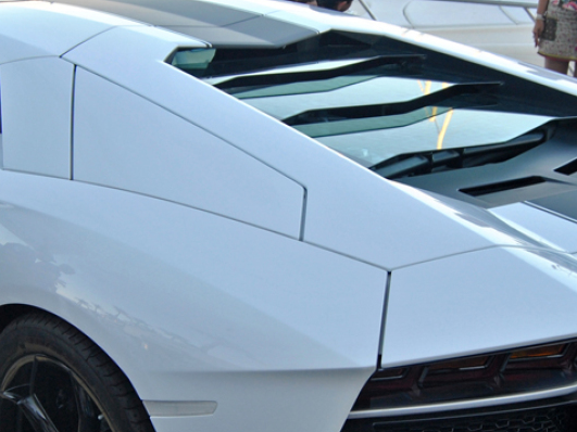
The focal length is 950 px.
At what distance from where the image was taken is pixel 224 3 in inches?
109

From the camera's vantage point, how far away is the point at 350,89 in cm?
236

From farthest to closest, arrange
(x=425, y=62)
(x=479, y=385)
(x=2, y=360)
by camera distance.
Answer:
(x=425, y=62)
(x=2, y=360)
(x=479, y=385)

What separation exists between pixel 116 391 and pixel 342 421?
17.2 inches

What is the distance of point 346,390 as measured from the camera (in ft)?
4.84

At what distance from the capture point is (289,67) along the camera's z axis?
94.4 inches

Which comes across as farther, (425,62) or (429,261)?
(425,62)

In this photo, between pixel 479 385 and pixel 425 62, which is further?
pixel 425 62

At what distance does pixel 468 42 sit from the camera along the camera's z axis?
746cm

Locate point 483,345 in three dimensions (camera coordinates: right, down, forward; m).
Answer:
(0.30, 0.20, 1.45)

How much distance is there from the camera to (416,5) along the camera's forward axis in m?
7.75

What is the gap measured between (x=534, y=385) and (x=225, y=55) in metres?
1.17

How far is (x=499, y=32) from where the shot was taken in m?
7.42

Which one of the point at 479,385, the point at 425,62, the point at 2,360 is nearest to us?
the point at 479,385

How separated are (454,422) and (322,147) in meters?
0.58

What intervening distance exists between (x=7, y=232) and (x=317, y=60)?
39.2 inches

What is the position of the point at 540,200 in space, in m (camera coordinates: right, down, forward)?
(0.50, -0.03, 1.89)

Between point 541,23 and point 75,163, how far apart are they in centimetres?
419

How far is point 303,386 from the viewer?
4.92 feet

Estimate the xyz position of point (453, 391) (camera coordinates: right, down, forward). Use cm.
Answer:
(26, 28, 149)

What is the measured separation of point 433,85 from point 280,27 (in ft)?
1.48

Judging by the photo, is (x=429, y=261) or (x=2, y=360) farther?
(x=2, y=360)

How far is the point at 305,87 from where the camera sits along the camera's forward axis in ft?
7.56
